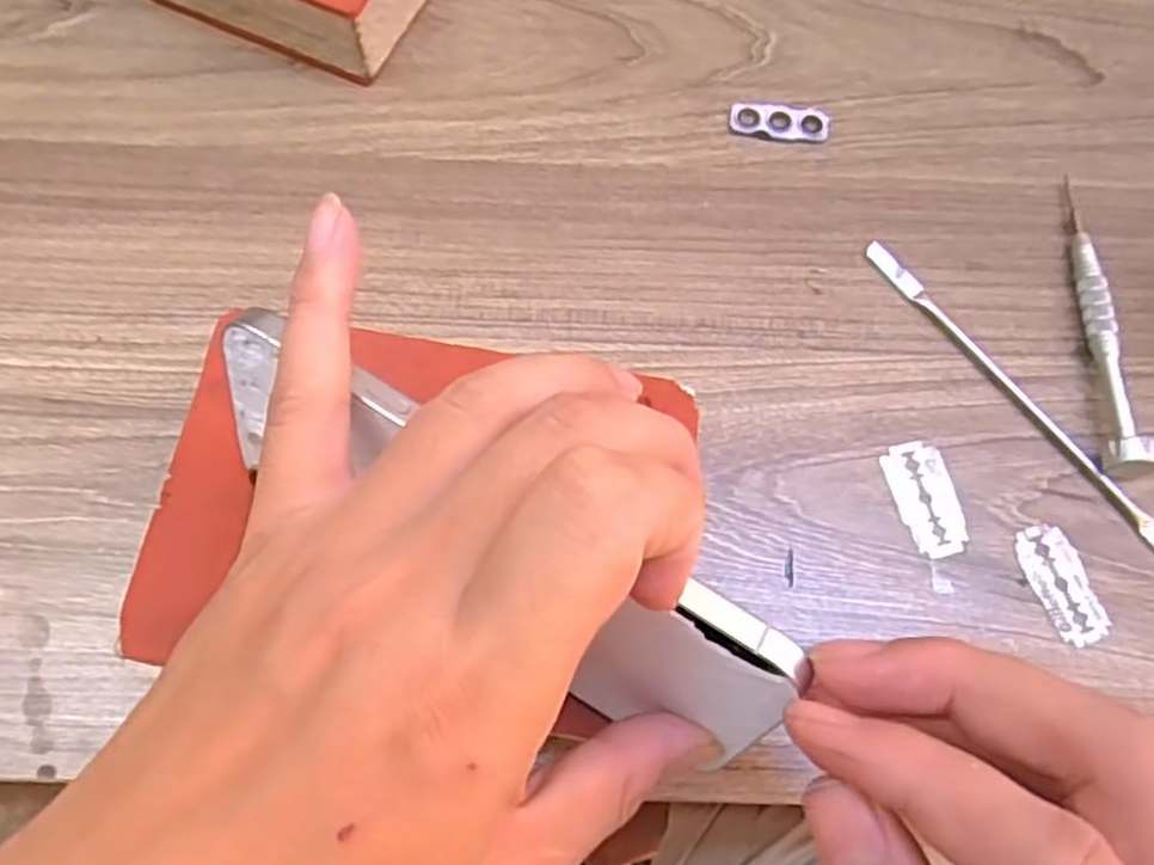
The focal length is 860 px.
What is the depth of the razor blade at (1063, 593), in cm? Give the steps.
Edges: (1032, 526), (1091, 645)
True span ≈ 4.7 cm
Apparent span = √((1091 − 1032)² + (645 − 526)²) = 133 px
Distance from the camera = focal length × true span / apparent span = 860 × 4.7 / 133 = 30.4 cm
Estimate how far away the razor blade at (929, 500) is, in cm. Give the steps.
Edges: (904, 443), (948, 556)
True span ≈ 4.4 cm
Apparent span = √((948 − 904)² + (556 − 443)²) = 121 px
Distance from the camera = focal length × true span / apparent span = 860 × 4.4 / 121 = 31.3 cm
